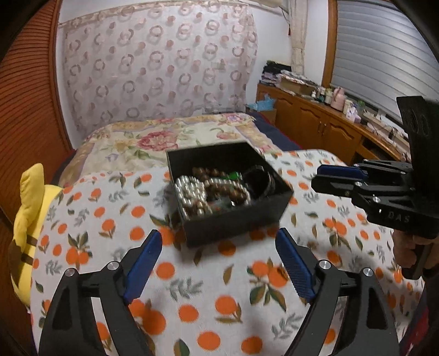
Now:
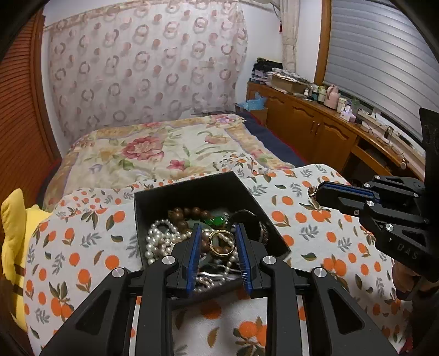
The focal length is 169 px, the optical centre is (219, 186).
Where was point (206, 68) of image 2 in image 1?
[217, 69]
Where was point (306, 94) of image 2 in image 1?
[313, 96]
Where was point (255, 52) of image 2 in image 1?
[264, 54]
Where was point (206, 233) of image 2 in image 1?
[225, 182]
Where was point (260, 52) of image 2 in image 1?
[270, 55]
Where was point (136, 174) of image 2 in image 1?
[151, 162]
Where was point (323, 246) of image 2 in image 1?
[324, 209]
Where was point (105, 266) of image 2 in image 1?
[131, 215]
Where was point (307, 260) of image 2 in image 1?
[309, 217]
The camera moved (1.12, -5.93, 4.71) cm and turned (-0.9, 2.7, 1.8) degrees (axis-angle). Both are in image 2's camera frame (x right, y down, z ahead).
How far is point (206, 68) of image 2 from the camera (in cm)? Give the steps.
Match in image 1: (217, 69)
Lens distortion: too large to triangulate
Estimated depth ≈ 159.0 cm
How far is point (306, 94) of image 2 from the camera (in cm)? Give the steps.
Match in image 1: (313, 96)
Lens distortion: too large to triangulate
Estimated depth ≈ 140.3 cm
